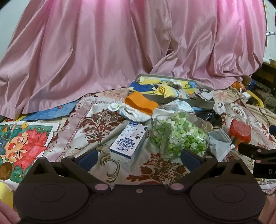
how far the milk carton at (128, 142) from point (226, 27)
Give it in cm.
approximately 88.2 centimetres
I'd like the distance from the camera to the milk carton at (128, 142). Give it in cm.
approximately 29.0 centimetres
Could you tell me how far apart point (161, 40) and point (165, 168) really are? Give it in cm.
approximately 66.7 centimetres
What's the z-distance of point (165, 168) from the camera? Give it in cm.
approximately 26.6 centimetres
How do point (42, 58) and point (144, 193) compare, which is closer to the camera?
point (144, 193)
Estimate how far from the lens point (45, 127) is. Give it in cm.
approximately 34.9 centimetres
